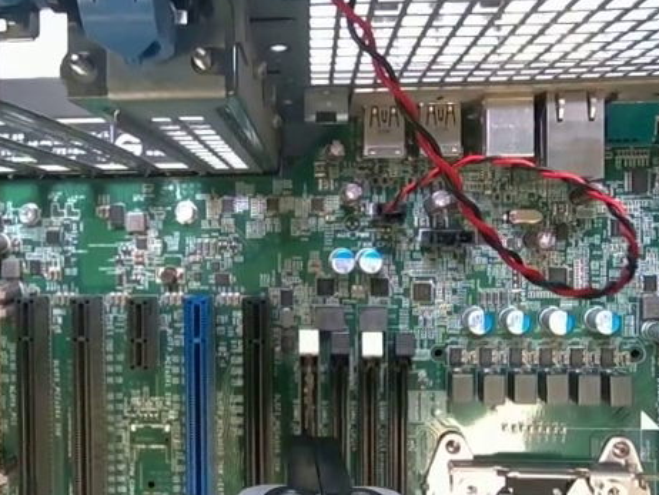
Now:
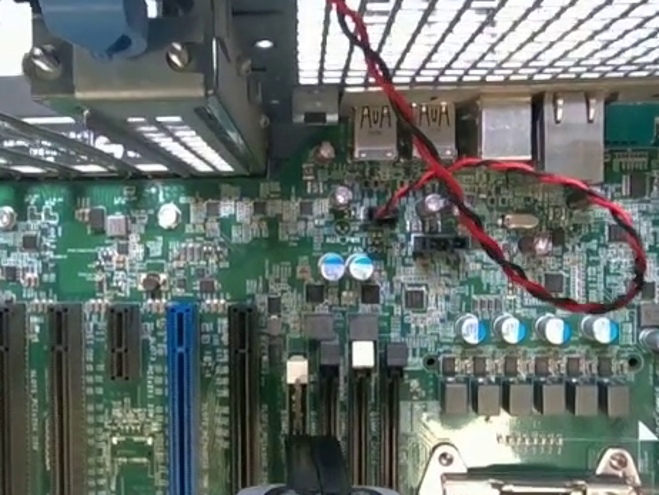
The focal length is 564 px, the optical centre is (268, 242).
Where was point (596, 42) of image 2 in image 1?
[594, 43]
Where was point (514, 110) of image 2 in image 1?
[517, 109]
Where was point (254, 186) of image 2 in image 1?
[267, 183]
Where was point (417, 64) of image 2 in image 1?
[423, 66]
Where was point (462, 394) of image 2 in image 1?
[469, 384]
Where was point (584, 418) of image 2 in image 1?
[587, 407]
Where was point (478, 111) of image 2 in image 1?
[483, 111]
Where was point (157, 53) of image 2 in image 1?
[183, 58]
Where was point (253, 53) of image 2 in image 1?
[268, 57]
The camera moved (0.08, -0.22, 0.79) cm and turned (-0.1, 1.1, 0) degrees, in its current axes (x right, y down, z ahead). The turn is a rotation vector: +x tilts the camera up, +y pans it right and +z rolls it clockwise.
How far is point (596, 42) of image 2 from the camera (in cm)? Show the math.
Match in image 1: (594, 43)
Lens distortion: small
With the camera's turn undone = (594, 43) rotated by (0.1, -1.1, 0) degrees = (580, 44)
Disparity in x = 580 - 596 = -16 px
Pixels from centre = 580 - 268 = 312 px
Depth = (focal length * move right - pixels from centre * move ahead) / disparity = (564 * 0.08 - 312 * 0.79) / (-16) = (45.12 - 246.48) / (-16) = -201.36 / (-16) = 12.6 cm
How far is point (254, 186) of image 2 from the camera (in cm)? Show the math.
Match in image 1: (267, 183)
Lens distortion: small
With the camera's turn undone = (267, 183) rotated by (0.1, -1.1, 0) degrees = (256, 182)
Disparity in y = 182 - 186 = -4 px, too small to triangulate
Depth by eye ≈ 19.2 cm
